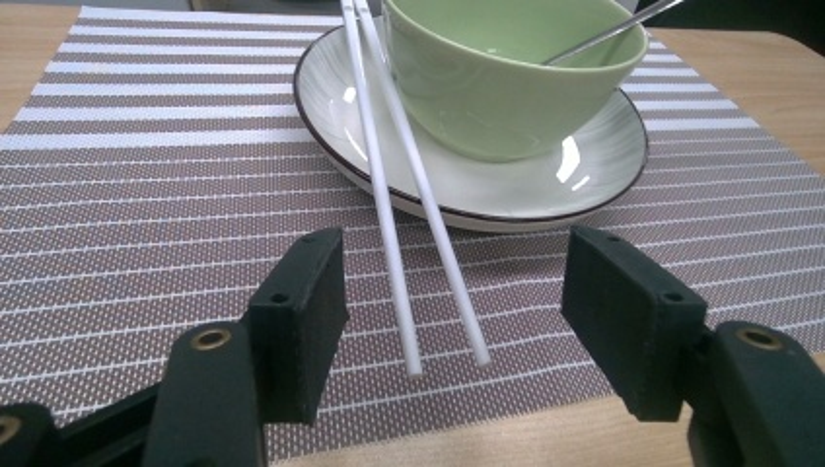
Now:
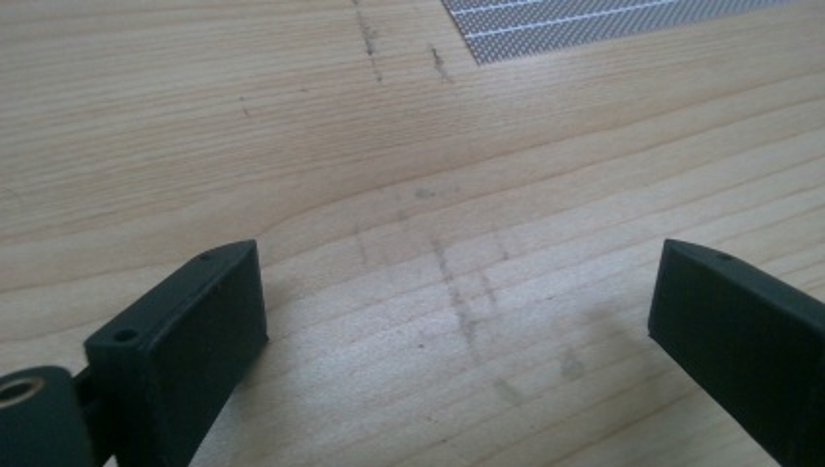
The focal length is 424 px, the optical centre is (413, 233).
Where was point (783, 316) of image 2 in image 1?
on the gripper
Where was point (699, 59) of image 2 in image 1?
out of view
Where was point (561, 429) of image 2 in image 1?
out of view
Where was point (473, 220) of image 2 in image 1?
out of view
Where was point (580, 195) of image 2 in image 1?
out of view
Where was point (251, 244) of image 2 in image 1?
on the gripper
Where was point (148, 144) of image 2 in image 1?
out of view
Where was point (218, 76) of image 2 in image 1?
out of view
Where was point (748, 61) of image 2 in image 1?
out of view
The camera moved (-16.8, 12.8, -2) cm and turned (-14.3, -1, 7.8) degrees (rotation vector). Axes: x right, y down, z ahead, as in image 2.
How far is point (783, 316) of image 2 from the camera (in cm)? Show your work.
In image 1: it moves with the camera, so can't triangulate
Depth ≈ 6.3 cm
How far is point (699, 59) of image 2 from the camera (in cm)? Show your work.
In image 1: out of view, so can't triangulate
Depth ≈ 14.8 cm
